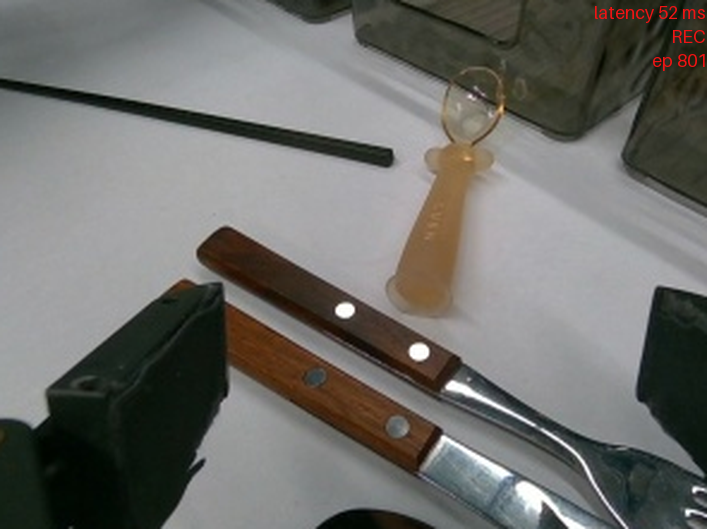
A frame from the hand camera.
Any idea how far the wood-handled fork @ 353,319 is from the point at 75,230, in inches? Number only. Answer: 5
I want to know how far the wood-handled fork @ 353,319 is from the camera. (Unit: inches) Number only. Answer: 6
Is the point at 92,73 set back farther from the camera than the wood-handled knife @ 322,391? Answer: yes
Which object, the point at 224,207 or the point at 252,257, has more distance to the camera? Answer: point at 224,207
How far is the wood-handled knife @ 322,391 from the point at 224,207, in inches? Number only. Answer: 4
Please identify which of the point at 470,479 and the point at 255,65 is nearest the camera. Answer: point at 470,479
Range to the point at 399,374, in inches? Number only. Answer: 6
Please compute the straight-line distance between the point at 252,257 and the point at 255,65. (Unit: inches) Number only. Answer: 6
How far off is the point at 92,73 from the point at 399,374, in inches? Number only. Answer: 10
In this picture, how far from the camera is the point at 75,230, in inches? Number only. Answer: 8
